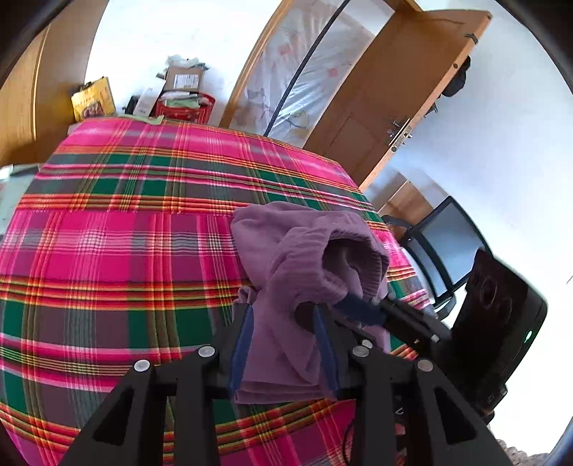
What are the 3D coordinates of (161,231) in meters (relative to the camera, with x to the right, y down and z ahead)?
(-0.146, -0.024, 0.231)

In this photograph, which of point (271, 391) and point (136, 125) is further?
point (136, 125)

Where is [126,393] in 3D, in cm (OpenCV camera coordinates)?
(-5.6, 5.0, 5.0)

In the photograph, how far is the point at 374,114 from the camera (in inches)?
38.85

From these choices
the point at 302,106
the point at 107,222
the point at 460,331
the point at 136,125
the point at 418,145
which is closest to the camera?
the point at 460,331

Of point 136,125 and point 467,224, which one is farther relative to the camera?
point 467,224

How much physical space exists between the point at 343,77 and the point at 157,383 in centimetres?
202.1

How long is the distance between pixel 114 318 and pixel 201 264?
4.50 inches

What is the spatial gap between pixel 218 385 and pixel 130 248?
20.4 centimetres

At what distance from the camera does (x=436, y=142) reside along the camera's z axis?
97.6cm

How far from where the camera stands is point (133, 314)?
0.539ft

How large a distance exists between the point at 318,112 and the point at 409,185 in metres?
1.008

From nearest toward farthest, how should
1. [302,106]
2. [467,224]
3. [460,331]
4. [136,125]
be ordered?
1. [460,331]
2. [136,125]
3. [467,224]
4. [302,106]

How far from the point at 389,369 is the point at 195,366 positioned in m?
0.073

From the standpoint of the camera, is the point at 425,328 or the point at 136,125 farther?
the point at 136,125

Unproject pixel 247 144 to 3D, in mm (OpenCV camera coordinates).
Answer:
(-86, -250, 463)

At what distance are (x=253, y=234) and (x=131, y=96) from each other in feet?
4.180

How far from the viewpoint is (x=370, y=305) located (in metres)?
0.160

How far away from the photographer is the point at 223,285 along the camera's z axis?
0.753 ft

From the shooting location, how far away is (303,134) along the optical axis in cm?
175.0

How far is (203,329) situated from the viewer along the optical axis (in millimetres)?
191

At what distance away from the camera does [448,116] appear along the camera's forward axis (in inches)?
33.43

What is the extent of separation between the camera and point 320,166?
1.907 ft
